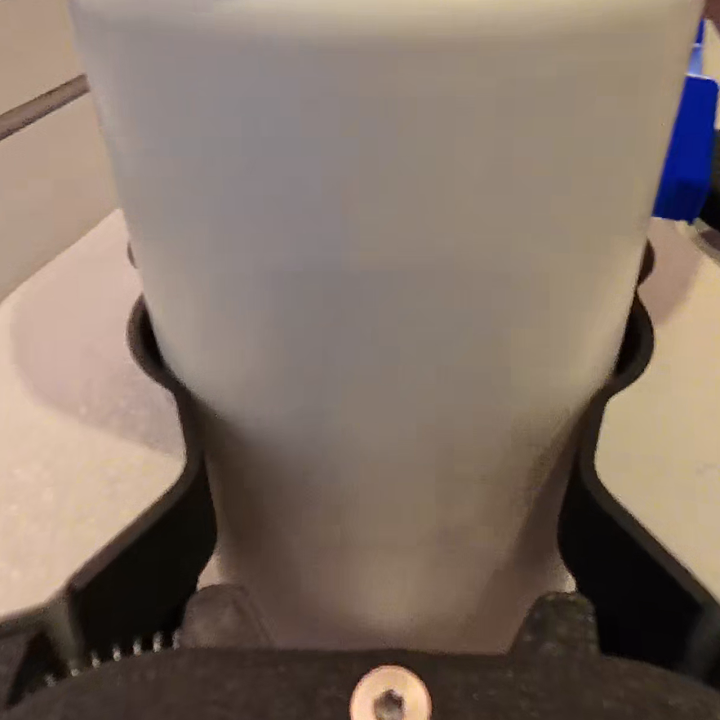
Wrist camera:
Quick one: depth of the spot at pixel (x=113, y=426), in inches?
Estimated at 3.2 in.
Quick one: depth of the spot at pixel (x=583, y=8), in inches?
Estimated at 1.9 in.
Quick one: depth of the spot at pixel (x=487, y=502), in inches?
Estimated at 3.5 in.
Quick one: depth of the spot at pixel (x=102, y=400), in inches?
Estimated at 3.3 in.
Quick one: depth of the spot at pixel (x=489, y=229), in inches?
Estimated at 2.4 in.
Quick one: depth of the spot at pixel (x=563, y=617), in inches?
Estimated at 2.5 in.
